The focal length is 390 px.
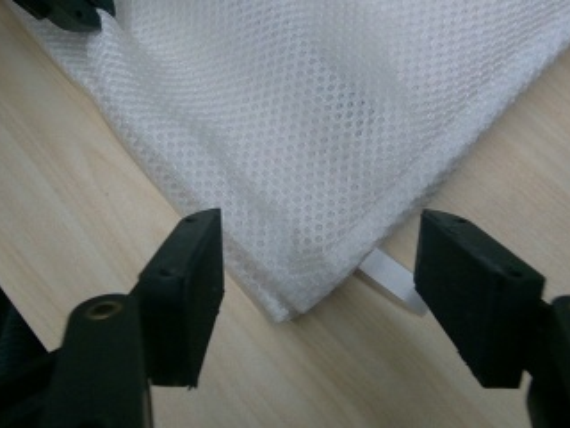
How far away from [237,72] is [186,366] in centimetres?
13.0

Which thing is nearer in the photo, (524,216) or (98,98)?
(524,216)

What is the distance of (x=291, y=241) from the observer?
0.152 meters

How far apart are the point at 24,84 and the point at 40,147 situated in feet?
0.108

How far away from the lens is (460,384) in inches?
5.59

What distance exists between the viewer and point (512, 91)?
6.01 inches

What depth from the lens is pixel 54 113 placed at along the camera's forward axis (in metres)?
0.177

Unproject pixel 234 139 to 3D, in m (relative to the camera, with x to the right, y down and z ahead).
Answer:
(-0.021, -0.031, 0.162)

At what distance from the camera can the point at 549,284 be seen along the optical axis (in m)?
0.144

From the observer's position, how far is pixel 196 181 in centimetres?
16.0

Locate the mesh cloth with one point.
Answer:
[328, 115]

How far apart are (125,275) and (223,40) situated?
111 millimetres

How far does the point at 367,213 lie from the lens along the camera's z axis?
0.151 meters

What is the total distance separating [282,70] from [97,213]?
0.101 m

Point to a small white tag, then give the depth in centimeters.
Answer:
(394, 277), 14.9 centimeters

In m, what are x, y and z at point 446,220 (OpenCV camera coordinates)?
(0.040, 0.002, 0.095)

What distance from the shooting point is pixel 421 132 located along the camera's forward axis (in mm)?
154
